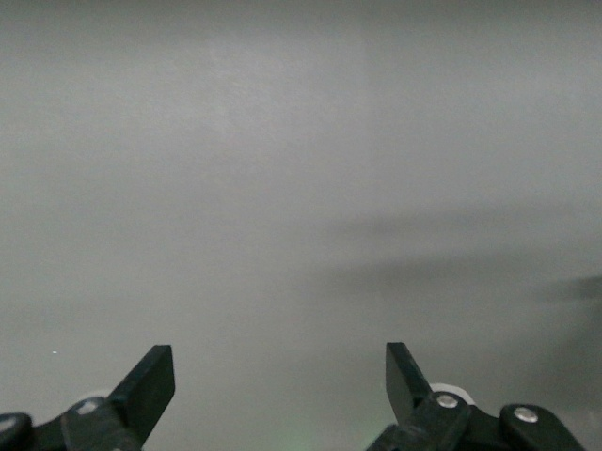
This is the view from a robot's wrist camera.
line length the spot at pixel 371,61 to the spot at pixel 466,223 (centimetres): 28
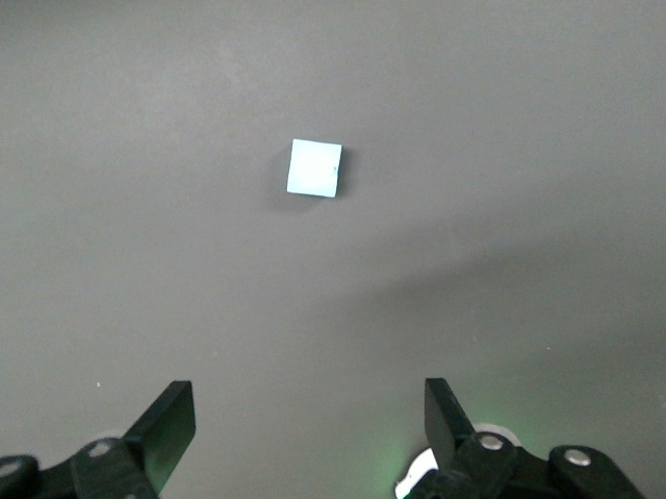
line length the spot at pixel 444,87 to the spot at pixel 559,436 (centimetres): 57
